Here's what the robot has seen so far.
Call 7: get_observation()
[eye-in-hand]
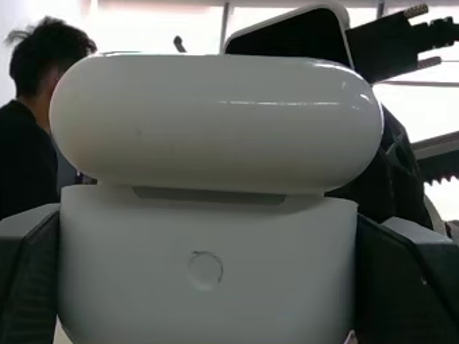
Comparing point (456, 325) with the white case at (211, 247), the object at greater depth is the white case at (211, 247).
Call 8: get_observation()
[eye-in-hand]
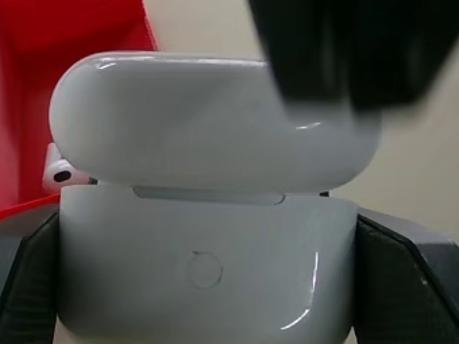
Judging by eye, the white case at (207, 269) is eight centimetres from the camera.
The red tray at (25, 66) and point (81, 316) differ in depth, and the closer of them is point (81, 316).
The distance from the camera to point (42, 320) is eight centimetres.
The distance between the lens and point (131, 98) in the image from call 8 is eight centimetres.
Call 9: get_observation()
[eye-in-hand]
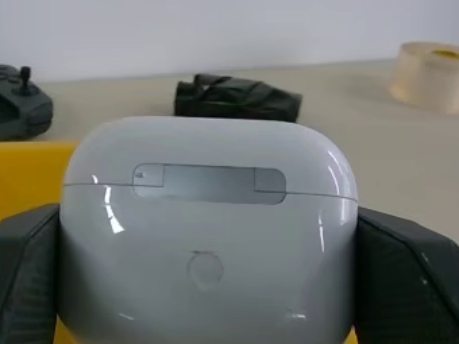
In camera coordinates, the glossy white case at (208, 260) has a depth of nine centimetres.
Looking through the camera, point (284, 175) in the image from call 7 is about eight centimetres away.
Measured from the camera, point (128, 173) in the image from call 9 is nine centimetres away.
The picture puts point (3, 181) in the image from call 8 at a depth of twenty-three centimetres.
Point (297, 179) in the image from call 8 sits eight centimetres from the camera.
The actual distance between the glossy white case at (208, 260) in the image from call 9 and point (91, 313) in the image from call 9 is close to two centimetres.
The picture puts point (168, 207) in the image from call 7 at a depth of nine centimetres.
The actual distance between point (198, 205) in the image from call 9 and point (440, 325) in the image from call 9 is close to four centimetres.
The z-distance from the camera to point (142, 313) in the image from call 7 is nine centimetres.
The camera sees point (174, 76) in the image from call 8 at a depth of eight centimetres.
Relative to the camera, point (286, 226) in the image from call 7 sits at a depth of nine centimetres.
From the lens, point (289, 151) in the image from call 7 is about eight centimetres away.
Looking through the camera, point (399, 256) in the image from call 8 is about eight centimetres away.
